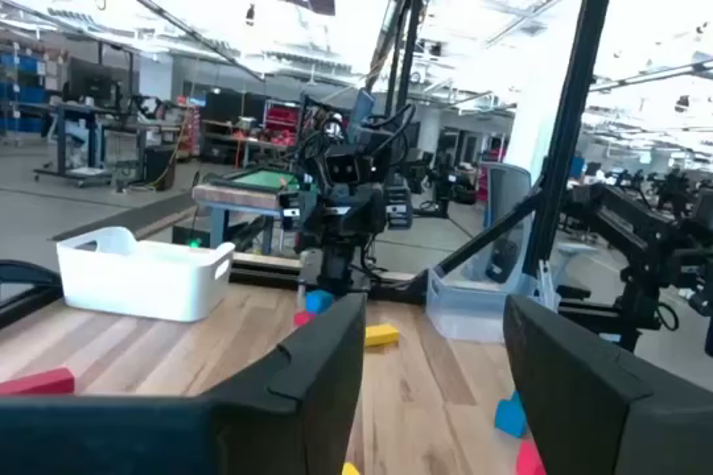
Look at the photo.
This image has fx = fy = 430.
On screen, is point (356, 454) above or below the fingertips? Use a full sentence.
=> Point (356, 454) appears below the fingertips in the photo.
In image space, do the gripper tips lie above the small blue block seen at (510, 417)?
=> Yes.
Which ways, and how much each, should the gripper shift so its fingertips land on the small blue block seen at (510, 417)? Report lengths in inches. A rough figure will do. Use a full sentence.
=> To bring the fingertips to the small blue block seen at (510, 417), the gripper must move 4 inches right, 10 inches down and 10 inches forward.
